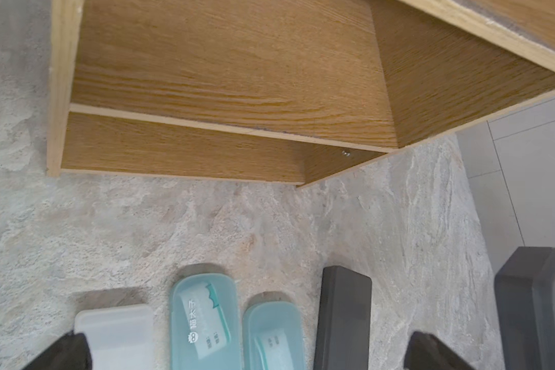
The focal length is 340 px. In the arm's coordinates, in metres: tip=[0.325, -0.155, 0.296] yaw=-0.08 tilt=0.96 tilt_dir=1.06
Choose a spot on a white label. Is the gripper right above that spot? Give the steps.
White label: pixel (271, 343)
Where the gripper would land: (101, 310)
Offset right in the picture ≈ 0.186 m
Offset up in the picture ≈ -0.037 m
Picture right, in the arm's axes = (cos(yaw), sin(yaw)) = (cos(-0.08), sin(-0.08)) = (0.997, -0.080)
Picture up, in the arm's axes = (-sin(yaw), cos(yaw)) = (0.080, 0.997)
Move = offset right × picture right + offset up × picture up = 0.186 × (0.997, -0.080) + (-0.037) × (0.080, 0.997) = (0.182, -0.052) m
Goal = tip + move = (0.325, -0.155) + (0.182, -0.052) = (0.507, -0.207) m
Distance to move = √(0.182² + (-0.052)²) = 0.189 m
Lined up (within 0.02 m)? 0.189 ≥ 0.02, so no
